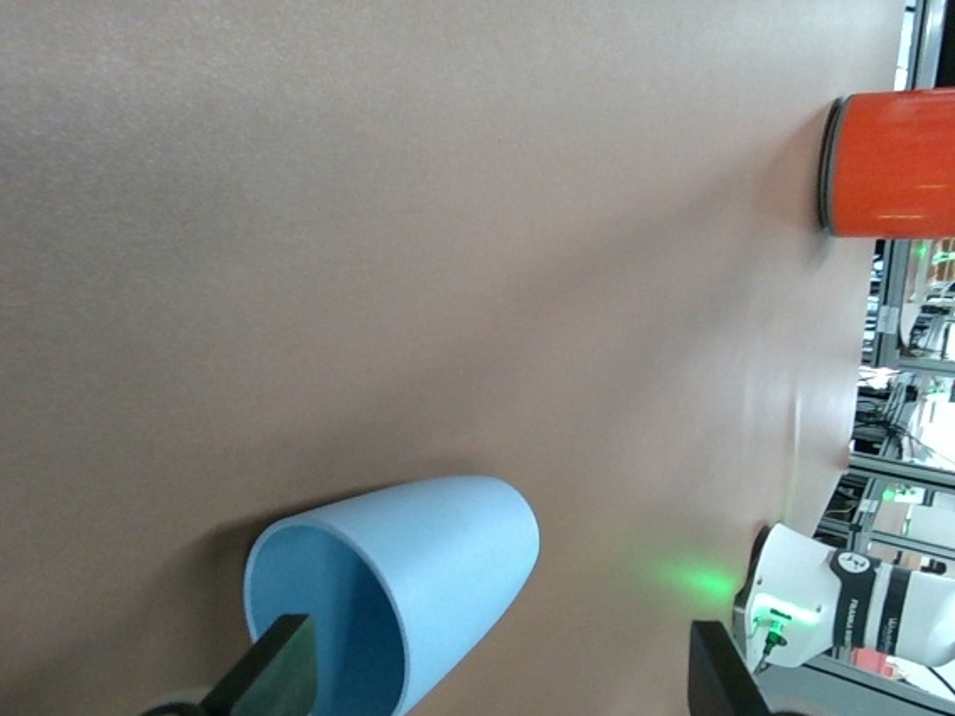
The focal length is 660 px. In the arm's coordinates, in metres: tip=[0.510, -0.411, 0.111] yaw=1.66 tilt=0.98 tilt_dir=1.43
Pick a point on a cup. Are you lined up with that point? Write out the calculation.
Cup: at (406, 571)
Going straight down, the gripper lands at: (253, 547)
Gap right in the picture ≈ 0.019 m
Gap up in the picture ≈ -0.002 m
Picture right, in the arm's axes = (cos(yaw), sin(yaw)) = (cos(1.66), sin(1.66)) = (-0.089, 0.996)
Picture up, in the arm's axes = (-sin(yaw), cos(yaw)) = (-0.996, -0.089)
Move = gap right × picture right + gap up × picture up = 0.019 × (-0.089, 0.996) + (-0.002) × (-0.996, -0.089) = (0.000, 0.019) m
Target = tip + move = (0.510, -0.411) + (0.000, 0.019) = (0.510, -0.392) m
Length of the move = √(0.000² + 0.019²) = 0.019 m
Lined up (within 0.02 m)? 0.019 < 0.02, so yes
